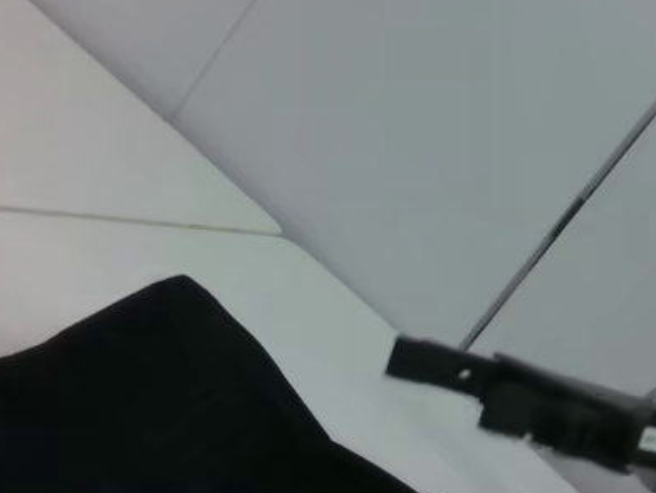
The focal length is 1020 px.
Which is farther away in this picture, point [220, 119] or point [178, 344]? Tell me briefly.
Looks like point [220, 119].
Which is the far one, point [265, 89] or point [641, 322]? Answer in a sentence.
That would be point [265, 89].
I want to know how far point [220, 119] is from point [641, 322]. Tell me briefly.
Estimated: 17.7 inches.
